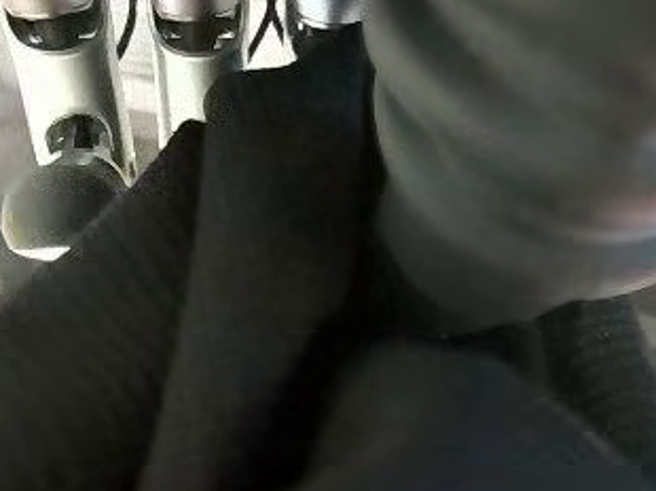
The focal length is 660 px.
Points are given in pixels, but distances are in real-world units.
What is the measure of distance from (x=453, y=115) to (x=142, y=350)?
0.116 feet

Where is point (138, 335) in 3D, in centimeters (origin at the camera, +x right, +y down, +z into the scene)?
(-1.8, 0.9, 6.3)

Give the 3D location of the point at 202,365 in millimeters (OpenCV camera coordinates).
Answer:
(-12, 11, 62)

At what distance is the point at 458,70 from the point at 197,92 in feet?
0.248

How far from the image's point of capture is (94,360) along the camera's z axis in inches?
2.38

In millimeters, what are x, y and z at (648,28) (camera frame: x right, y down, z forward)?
(23, -15, 54)

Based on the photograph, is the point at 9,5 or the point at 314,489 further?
the point at 9,5

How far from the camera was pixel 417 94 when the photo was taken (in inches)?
2.45

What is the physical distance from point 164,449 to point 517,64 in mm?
44

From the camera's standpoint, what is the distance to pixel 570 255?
0.223 ft

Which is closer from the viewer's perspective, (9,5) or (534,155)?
(534,155)

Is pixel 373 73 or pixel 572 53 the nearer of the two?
pixel 572 53

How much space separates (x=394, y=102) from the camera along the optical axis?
6.8 centimetres

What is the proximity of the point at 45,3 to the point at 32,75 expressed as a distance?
30mm

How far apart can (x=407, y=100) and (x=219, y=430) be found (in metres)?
0.034

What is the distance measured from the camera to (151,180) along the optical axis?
2.98 inches

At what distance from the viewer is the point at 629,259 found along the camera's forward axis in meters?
0.070

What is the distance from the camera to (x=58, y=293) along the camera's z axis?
0.214 feet

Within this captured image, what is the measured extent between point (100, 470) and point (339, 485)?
2.1 centimetres

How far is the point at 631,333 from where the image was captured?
7.5 centimetres

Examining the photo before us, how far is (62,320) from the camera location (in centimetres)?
6.3
